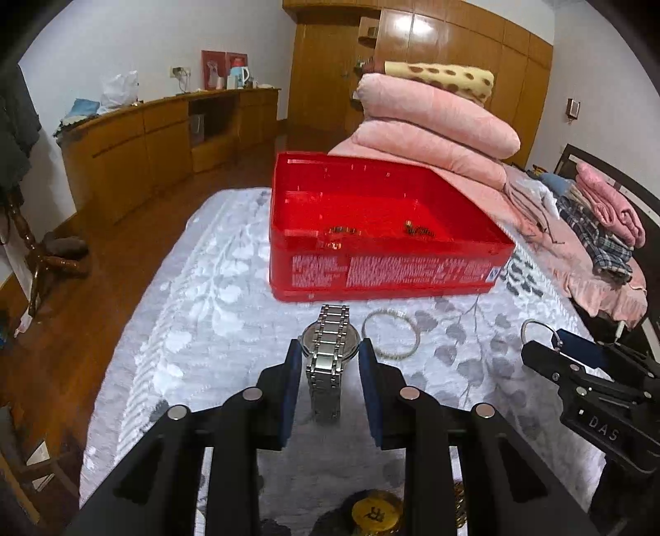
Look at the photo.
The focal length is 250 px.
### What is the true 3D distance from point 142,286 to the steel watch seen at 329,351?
102.4 centimetres

